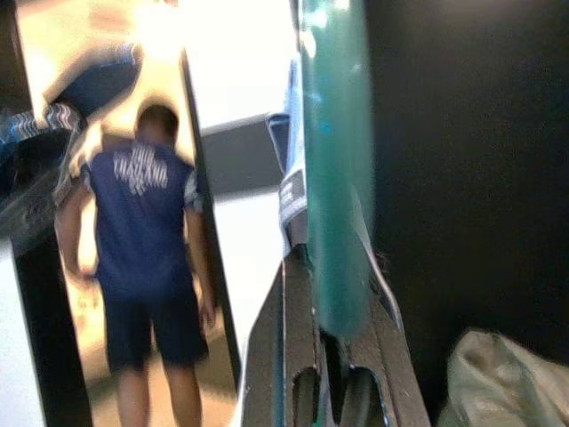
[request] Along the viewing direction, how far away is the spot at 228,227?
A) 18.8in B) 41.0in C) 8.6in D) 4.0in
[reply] B
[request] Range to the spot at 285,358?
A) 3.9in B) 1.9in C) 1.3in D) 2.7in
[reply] D
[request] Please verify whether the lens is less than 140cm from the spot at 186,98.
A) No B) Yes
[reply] B
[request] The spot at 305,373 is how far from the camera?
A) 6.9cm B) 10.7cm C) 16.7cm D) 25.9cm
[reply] A
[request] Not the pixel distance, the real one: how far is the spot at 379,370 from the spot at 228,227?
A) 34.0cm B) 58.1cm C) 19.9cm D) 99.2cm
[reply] D
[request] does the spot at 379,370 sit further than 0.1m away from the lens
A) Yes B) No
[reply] B
